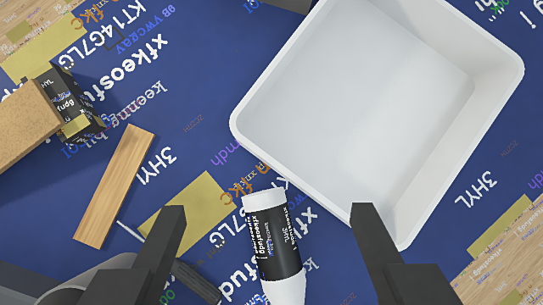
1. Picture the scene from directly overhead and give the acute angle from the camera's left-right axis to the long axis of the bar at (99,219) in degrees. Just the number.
67
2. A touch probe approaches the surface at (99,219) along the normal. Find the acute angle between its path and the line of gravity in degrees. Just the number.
0
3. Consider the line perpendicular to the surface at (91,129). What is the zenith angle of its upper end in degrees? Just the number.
89
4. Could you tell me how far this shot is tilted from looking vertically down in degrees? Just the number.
5
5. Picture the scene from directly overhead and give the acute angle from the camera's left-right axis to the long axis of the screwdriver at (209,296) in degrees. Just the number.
38
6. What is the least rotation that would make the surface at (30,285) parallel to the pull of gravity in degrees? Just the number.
0
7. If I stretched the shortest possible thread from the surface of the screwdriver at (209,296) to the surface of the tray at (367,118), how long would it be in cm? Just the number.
13.4
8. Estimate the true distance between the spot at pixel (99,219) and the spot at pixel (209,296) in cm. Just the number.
14.3
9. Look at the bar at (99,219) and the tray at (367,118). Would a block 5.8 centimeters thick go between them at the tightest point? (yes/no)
yes
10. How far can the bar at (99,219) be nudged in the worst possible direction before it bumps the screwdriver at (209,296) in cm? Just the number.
0.7
